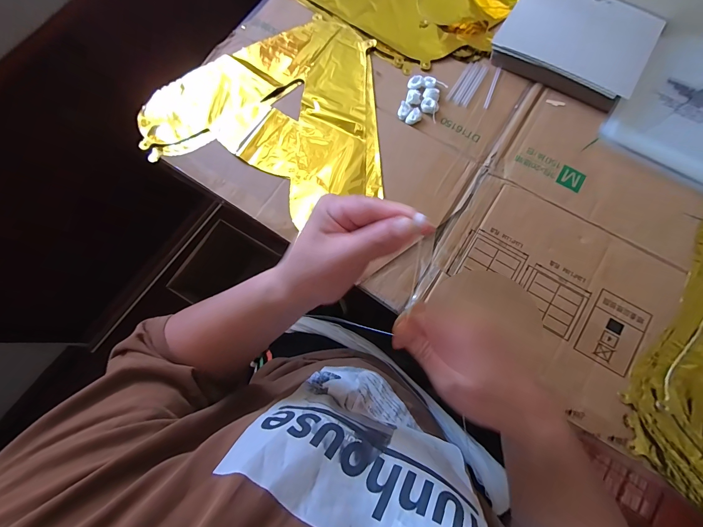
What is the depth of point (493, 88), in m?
0.485
